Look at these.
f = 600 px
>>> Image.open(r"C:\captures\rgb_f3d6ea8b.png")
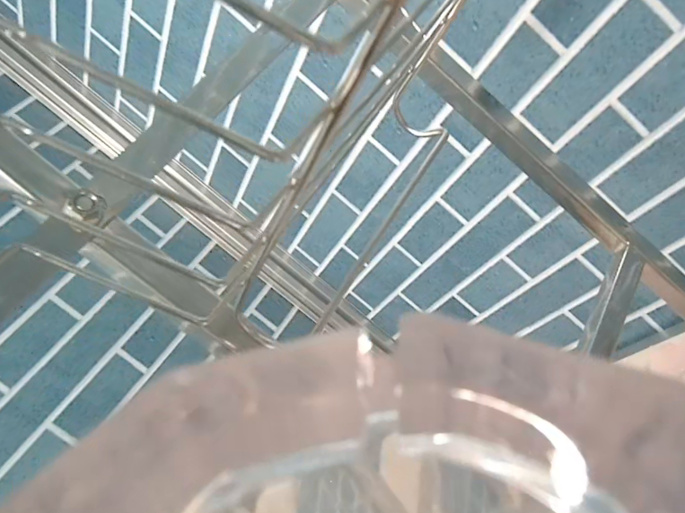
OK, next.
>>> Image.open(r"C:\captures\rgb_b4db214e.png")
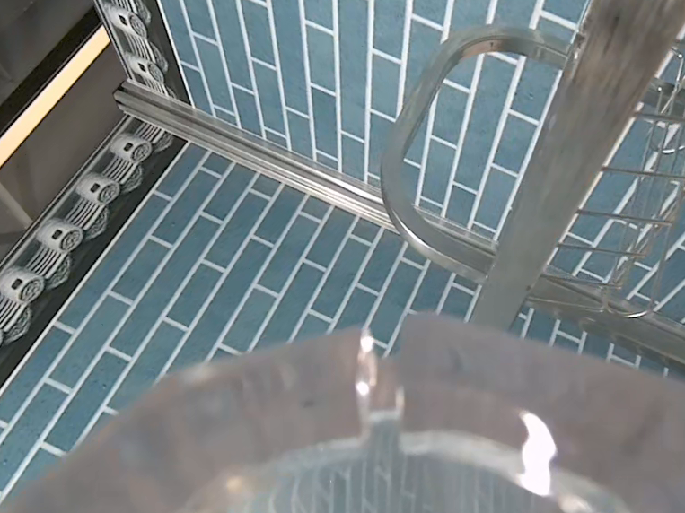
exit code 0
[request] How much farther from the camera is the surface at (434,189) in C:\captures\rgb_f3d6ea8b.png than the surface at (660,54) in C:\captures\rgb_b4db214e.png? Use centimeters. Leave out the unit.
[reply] 47.0
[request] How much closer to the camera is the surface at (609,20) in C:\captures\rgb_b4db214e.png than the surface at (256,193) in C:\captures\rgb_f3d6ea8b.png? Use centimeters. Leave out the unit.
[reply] 62.1
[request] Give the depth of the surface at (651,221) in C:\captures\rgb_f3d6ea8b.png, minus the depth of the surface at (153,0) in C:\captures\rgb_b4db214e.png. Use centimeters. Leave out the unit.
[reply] -35.4
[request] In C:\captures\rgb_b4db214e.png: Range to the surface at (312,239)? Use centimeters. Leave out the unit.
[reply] 89.3
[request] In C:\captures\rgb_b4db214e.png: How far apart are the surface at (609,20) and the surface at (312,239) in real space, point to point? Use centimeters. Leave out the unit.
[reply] 80.3
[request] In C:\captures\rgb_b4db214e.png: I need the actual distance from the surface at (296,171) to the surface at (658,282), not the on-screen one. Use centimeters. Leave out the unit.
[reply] 52.8
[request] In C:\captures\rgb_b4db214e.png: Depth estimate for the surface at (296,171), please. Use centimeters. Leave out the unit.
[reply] 92.4
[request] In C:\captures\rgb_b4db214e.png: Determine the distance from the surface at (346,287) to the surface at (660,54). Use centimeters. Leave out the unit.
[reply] 76.7
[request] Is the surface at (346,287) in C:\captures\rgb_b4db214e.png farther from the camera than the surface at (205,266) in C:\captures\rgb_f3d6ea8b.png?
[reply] yes
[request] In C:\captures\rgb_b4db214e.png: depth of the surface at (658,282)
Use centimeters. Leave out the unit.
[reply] 73.7
